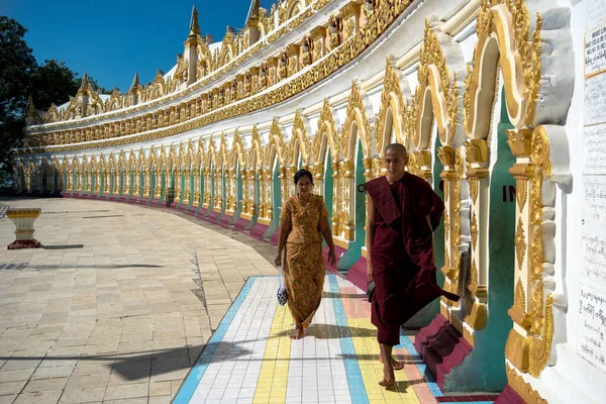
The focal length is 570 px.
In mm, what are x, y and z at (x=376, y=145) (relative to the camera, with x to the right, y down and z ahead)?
(1029, -788, 7945)

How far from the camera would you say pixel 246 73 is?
1744 cm

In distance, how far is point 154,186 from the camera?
30.3 metres

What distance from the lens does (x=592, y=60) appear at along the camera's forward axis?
8.78ft

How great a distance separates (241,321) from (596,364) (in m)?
4.42

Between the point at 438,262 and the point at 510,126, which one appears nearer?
the point at 510,126

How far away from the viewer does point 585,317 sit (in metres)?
2.75

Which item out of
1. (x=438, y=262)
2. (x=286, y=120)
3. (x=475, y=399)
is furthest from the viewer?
(x=286, y=120)

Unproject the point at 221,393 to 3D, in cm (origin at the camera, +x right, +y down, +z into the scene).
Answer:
(-62, 147, 433)

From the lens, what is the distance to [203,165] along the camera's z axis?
2233 cm

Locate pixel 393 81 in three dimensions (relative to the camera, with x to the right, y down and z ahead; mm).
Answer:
(1100, -1468, 6879)

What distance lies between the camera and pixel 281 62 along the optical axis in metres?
14.5

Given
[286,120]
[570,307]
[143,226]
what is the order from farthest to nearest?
1. [143,226]
2. [286,120]
3. [570,307]

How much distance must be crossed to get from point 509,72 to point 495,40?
464 mm

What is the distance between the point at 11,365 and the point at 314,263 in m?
2.95

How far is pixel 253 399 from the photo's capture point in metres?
4.23

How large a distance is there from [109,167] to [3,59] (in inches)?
861

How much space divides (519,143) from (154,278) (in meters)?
7.22

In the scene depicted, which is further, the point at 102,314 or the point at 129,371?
the point at 102,314

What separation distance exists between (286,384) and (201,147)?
18.6 metres

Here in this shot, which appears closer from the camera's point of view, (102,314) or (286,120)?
(102,314)

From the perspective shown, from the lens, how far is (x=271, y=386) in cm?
450

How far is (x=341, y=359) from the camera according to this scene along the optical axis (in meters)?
5.13
